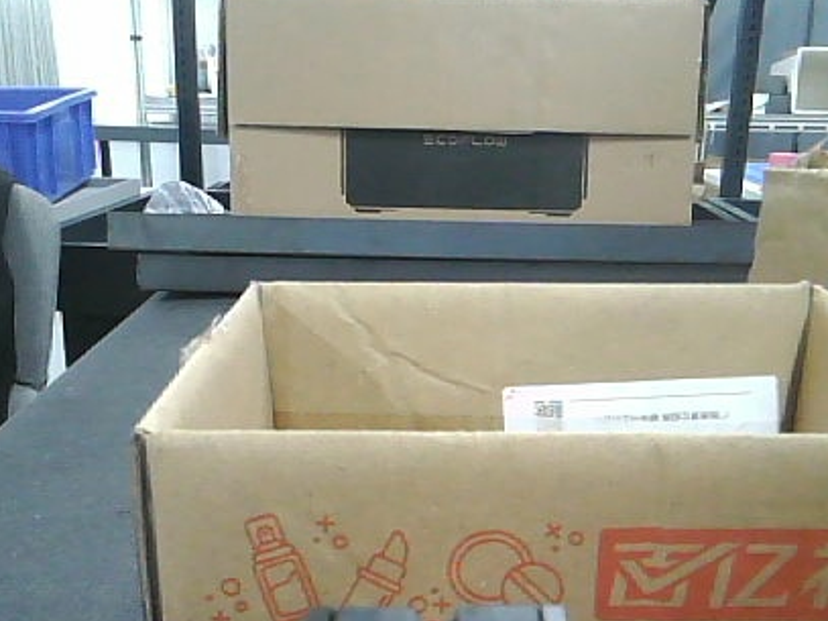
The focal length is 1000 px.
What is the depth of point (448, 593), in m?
0.228
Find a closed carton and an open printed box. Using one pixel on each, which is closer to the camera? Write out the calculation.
Closed carton: pixel (462, 98), depth ~ 97.6 cm
Open printed box: pixel (603, 575), depth ~ 22.6 cm
Depths: 22.6 < 97.6
Closer to the camera: open printed box
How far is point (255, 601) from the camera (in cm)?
22.9
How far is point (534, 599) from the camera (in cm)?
22.7
